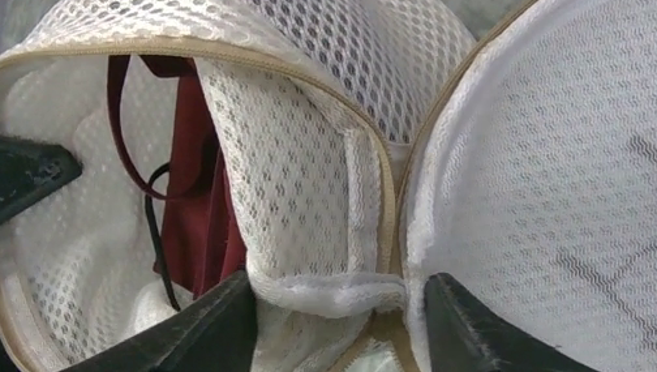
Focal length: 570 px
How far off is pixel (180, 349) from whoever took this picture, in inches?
3.6
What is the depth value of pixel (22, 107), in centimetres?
22.8
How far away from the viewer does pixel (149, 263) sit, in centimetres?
25.4
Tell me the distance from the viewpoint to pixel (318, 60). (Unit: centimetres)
14.6
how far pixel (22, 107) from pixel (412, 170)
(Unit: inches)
6.3
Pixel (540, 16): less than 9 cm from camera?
no
